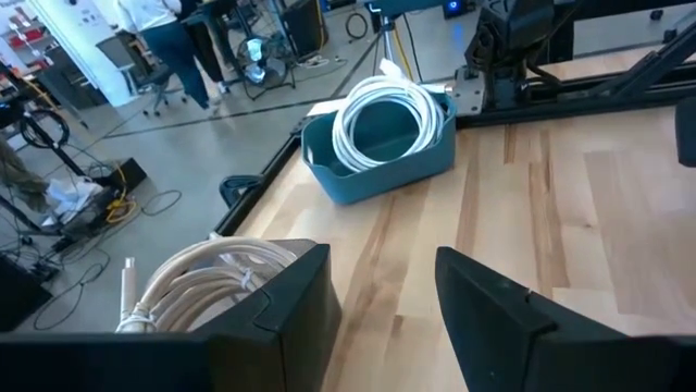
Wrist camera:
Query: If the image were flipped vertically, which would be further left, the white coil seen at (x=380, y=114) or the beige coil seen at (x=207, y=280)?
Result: The beige coil
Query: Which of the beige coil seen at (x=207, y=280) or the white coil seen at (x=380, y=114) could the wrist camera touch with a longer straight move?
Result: The white coil
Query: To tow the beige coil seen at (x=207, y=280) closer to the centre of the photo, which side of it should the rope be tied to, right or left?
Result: Right
